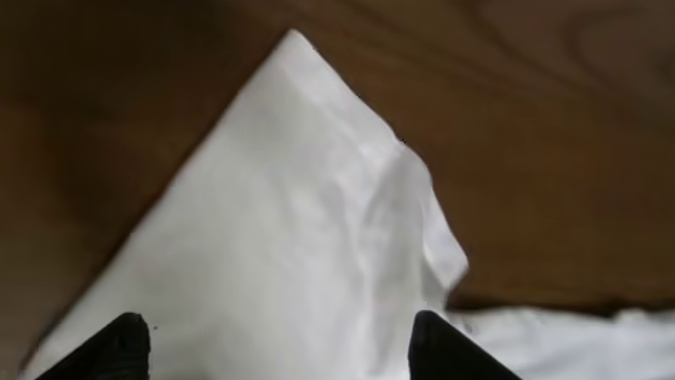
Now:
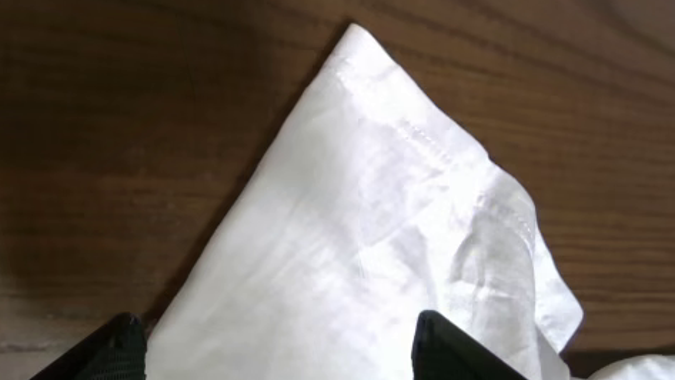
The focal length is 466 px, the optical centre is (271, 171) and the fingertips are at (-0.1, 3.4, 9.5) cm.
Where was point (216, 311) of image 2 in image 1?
[175, 229]
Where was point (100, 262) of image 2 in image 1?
[86, 187]
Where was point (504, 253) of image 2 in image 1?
[403, 206]
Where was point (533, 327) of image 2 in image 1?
[423, 265]
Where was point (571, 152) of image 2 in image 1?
[454, 132]
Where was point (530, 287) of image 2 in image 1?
[421, 233]
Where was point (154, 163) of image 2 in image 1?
[137, 115]
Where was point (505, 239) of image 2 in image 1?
[405, 196]
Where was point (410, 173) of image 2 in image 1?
[333, 141]
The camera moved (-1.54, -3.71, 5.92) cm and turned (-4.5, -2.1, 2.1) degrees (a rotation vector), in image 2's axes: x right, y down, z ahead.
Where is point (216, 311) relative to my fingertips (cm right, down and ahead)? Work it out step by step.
Same point in image 1: (175, 229)
Lens distortion: small
With the camera's turn undone = (175, 229) rotated by (4.5, 2.1, -2.1) degrees = (195, 195)
Shift in y = 195 - 311 = -116 px
Pixels from centre = 195 - 171 = 24 px
Depth = (focal length * move down - pixels from centre * move ahead) / shift = (466 * (-3.71) - 24 * 5.92) / (-116) = (-1728.86 - 142.08) / (-116) = -1870.94 / (-116) = 16.1 cm
Right of the camera = (x - centre x) * depth / focal length = (216 - 271) * 16.1 / 466 = -1.9 cm
Down from the camera = (y - centre y) * depth / focal length = (311 - 171) * 16.1 / 466 = 4.8 cm
From the fingertips = (right, down, depth) - fingertips = (-1.9, 4.8, 16.1) - (-0.1, 3.4, 9.5) = (-1.8, 1.4, 6.6) cm
If I closed now, would that point be between the fingertips? no
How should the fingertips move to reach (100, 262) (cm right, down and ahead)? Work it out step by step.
Same point in image 1: (86, 187)
Lens distortion: small
With the camera's turn undone = (86, 187) rotated by (4.5, 2.1, -2.1) degrees = (106, 157)
Shift in y = 157 - 262 = -105 px
Pixels from centre = 157 - 171 = -14 px
Depth = (focal length * move down - pixels from centre * move ahead) / shift = (466 * (-3.71) - (-14) * 5.92) / (-105) = (-1728.86 - (-82.88)) / (-105) = -1645.98 / (-105) = 15.7 cm
Right of the camera = (x - centre x) * depth / focal length = (100 - 271) * 15.7 / 466 = -5.8 cm
Down from the camera = (y - centre y) * depth / focal length = (262 - 171) * 15.7 / 466 = 3.1 cm
From the fingertips = (right, down, depth) - fingertips = (-5.8, 3.1, 15.7) - (-0.1, 3.4, 9.5) = (-5.7, -0.3, 6.2) cm
If I closed now, would that point be between the fingertips? no
